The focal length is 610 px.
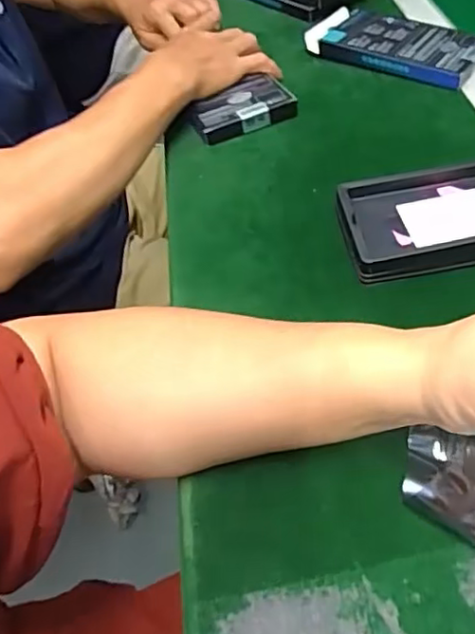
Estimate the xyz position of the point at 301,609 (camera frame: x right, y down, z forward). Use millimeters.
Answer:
(31, 136, 291)

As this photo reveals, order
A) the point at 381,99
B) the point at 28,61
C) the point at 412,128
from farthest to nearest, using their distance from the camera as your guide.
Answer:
the point at 28,61 > the point at 381,99 > the point at 412,128

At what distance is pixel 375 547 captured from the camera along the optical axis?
303 mm

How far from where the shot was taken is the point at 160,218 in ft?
3.398

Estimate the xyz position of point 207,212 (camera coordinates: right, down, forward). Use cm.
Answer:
(-2.3, -8.7, 50.9)

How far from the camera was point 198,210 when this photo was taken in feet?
1.682

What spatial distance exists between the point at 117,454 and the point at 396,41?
21.19 inches

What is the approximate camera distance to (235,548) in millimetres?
316

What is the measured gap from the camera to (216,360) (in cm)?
31.4

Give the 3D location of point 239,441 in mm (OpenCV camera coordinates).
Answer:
(2, 62, 311)

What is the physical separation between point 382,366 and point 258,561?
118mm

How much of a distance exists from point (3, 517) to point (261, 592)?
126mm

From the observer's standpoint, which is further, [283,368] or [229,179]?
[229,179]

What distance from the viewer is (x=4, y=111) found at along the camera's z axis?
64.5 cm

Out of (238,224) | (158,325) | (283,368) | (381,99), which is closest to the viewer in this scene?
(283,368)

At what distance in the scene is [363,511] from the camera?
31.5 cm

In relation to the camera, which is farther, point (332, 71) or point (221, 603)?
point (332, 71)

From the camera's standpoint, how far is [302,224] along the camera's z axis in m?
0.472

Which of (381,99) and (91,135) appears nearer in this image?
(91,135)

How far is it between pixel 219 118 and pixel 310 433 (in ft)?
1.206

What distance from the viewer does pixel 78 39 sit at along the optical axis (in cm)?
124.2

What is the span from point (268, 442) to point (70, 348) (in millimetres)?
117

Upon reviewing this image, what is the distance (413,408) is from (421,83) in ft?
1.481
